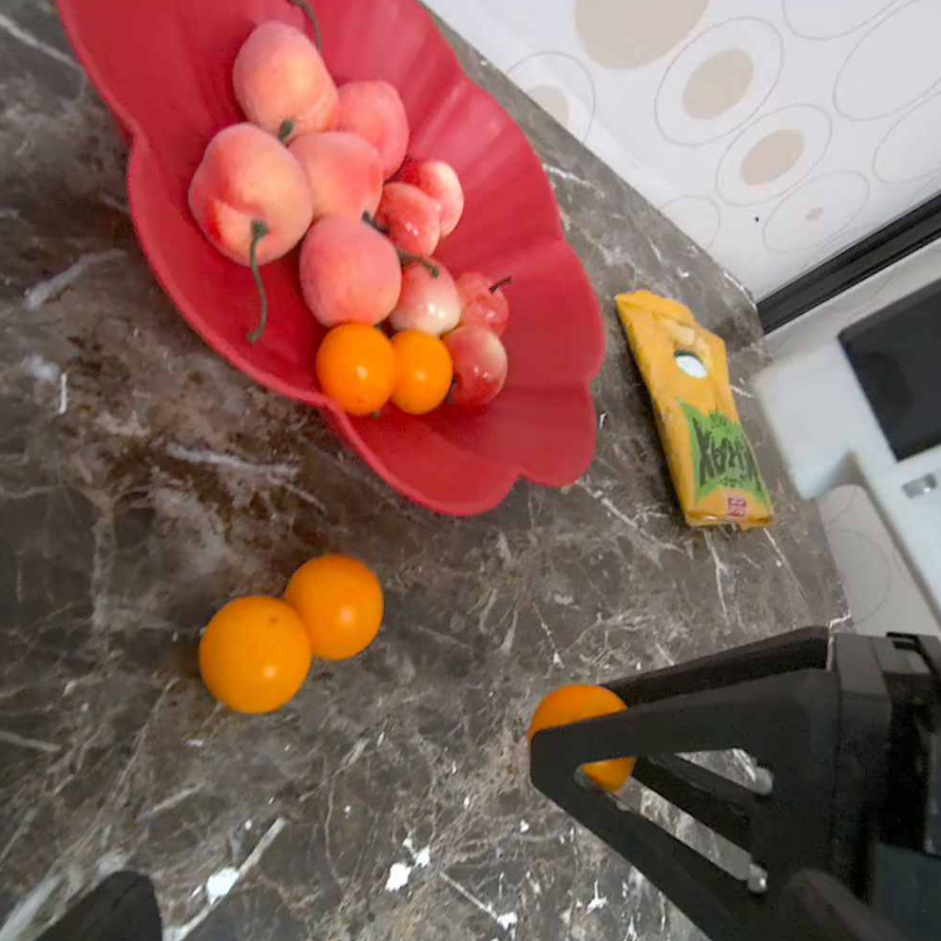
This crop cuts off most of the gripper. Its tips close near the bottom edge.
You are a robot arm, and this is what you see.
Prompt: What is the forward (approach-axis) distance from the jaw tips to the bowl @ <482, 471>?
Options: 7.2 in | 13.9 in
Response: 7.2 in

Prompt: The bowl @ <482, 471>, left or right of the fingertips, and how much?
Response: 0.3 in right

